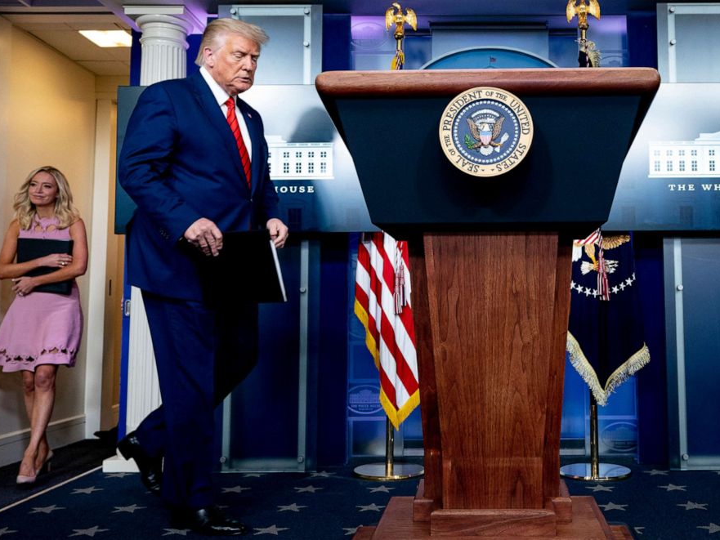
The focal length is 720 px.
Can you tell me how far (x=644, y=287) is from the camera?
10.8 feet

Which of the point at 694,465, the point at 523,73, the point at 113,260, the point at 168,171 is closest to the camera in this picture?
the point at 523,73

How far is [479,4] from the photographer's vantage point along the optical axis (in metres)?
3.27

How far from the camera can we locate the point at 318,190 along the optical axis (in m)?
3.17

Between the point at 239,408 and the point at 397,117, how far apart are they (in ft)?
7.19

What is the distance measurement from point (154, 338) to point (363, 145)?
3.43 ft

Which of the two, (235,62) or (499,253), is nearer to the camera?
(499,253)

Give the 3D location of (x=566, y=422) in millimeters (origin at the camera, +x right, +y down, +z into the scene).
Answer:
(963, 712, 3359)

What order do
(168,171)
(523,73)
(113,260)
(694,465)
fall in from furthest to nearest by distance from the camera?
(113,260) > (694,465) > (168,171) > (523,73)

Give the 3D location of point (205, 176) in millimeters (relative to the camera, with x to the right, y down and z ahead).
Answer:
(-441, -268, 2052)

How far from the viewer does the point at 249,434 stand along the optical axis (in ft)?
10.4

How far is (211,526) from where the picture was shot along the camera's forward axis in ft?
6.50

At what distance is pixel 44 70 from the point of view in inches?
161

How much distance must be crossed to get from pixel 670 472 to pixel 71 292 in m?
2.74

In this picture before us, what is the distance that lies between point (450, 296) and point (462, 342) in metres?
0.08

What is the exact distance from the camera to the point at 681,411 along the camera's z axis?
3117mm

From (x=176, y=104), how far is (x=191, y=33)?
1583 millimetres

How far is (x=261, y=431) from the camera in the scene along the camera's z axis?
3.17m

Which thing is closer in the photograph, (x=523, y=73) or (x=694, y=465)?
(x=523, y=73)

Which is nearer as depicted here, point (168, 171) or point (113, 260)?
point (168, 171)

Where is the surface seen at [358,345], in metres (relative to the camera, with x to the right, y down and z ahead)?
(-0.01, 0.36, 3.40)

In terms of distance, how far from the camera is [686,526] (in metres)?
2.07

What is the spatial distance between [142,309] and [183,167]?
1267 millimetres
